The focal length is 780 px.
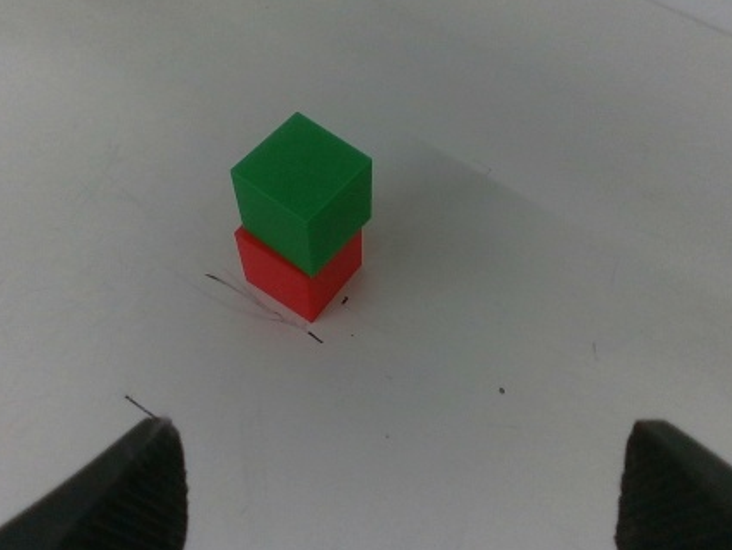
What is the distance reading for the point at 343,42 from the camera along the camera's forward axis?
0.58 metres

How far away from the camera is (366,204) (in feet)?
1.33

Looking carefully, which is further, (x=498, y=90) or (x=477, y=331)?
(x=498, y=90)

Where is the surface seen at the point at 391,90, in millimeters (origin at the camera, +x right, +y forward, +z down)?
(18, 551, -131)

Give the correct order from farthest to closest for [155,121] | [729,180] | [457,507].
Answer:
[155,121] > [729,180] > [457,507]

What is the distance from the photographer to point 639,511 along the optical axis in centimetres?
11.1

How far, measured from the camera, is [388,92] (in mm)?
550

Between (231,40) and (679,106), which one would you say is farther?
(231,40)

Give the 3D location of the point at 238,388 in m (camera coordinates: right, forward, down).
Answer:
(-0.070, 0.424, 0.062)

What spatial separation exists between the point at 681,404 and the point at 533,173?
6.77 inches

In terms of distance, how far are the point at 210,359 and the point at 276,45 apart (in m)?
0.26

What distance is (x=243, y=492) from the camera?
0.39 metres

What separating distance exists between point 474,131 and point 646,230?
0.424ft

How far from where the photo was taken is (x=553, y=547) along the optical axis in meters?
0.38

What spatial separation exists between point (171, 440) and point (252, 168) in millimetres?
274

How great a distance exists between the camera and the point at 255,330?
0.44 m

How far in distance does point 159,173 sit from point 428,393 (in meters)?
0.23

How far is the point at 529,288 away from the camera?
0.46m

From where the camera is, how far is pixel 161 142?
0.53m

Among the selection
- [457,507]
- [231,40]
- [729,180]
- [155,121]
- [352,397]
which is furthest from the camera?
[231,40]

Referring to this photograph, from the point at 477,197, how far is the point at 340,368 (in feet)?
0.48

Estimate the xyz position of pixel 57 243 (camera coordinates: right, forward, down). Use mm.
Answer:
(-190, 478, -19)

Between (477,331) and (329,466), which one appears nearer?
(329,466)
